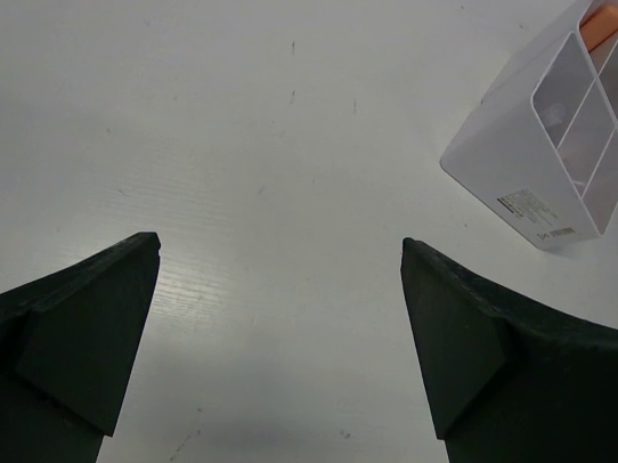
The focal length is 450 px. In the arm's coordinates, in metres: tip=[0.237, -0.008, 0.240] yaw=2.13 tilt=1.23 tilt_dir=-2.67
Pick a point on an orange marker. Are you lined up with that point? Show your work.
Orange marker: pixel (608, 19)
Going straight down, the gripper lands at: (216, 308)
Offset right in the picture ≈ 0.335 m
Offset up in the picture ≈ 0.262 m
Picture right, in the arm's axes = (cos(yaw), sin(yaw)) = (cos(2.13), sin(2.13)) = (-0.531, 0.848)
Picture up, in the arm's axes = (-sin(yaw), cos(yaw)) = (-0.848, -0.531)
Move = offset right × picture right + offset up × picture up = 0.335 × (-0.531, 0.848) + 0.262 × (-0.848, -0.531) = (-0.400, 0.145) m
New position = tip + move = (0.237, -0.008) + (-0.400, 0.145) = (-0.163, 0.137) m
Distance to move = √((-0.400)² + 0.145²) = 0.425 m
Lined up (within 0.02 m)? 0.425 ≥ 0.02, so no
